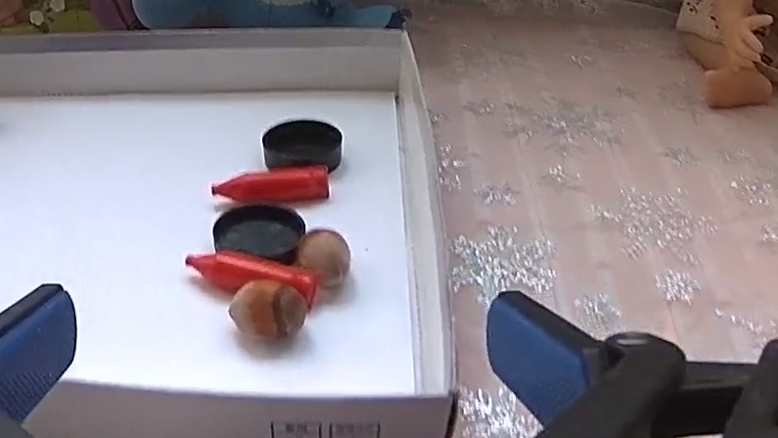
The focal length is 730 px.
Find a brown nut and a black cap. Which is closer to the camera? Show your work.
Brown nut: at (272, 311), depth: about 21.7 cm
Black cap: at (298, 143), depth: about 31.4 cm
Compare the depths: 21.7 < 31.4
Closer to the camera: brown nut
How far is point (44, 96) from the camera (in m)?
0.38
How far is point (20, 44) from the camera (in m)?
0.38
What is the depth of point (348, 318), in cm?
23.0
